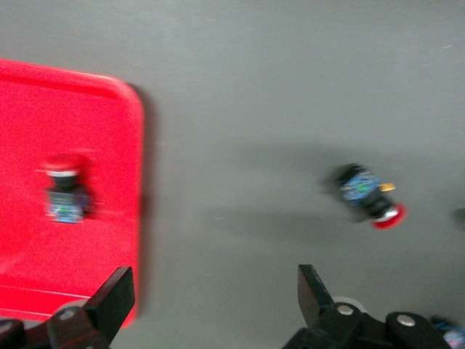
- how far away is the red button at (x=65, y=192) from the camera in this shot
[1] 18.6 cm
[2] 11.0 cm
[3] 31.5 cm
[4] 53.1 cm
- 3
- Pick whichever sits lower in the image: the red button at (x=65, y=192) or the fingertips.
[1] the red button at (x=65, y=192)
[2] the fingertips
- 2
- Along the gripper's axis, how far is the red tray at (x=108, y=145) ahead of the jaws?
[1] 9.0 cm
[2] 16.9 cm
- 2
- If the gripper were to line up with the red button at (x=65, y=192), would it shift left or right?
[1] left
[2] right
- 1
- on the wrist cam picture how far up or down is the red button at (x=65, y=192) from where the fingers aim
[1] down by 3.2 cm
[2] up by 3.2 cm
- 2
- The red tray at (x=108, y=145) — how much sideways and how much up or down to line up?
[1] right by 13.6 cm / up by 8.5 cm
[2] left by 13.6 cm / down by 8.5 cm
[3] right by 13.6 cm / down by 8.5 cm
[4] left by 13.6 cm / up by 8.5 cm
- 4
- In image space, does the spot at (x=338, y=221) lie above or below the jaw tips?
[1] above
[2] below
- 1
